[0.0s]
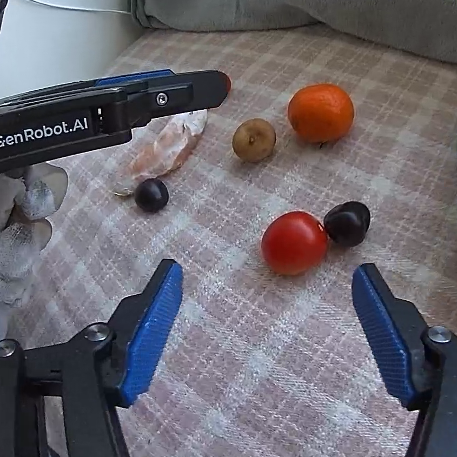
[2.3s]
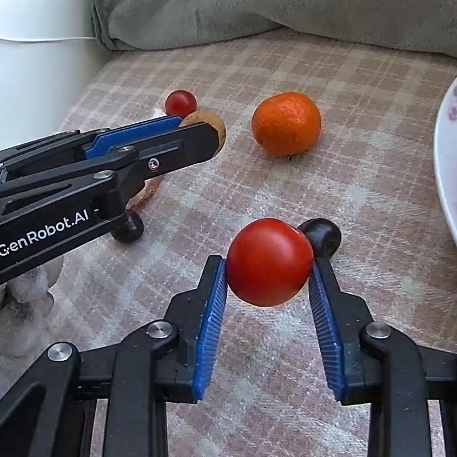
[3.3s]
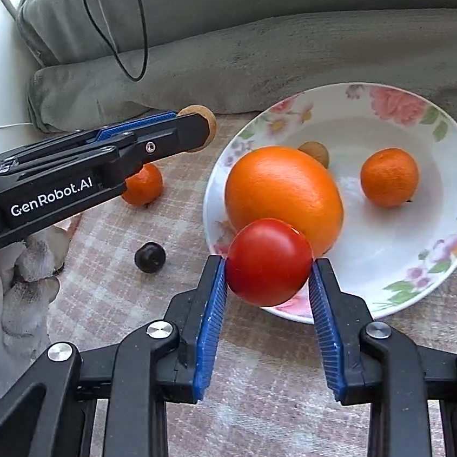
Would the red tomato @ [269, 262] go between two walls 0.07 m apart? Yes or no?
yes
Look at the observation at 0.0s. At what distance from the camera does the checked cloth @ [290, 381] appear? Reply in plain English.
Maybe 0.139 m.
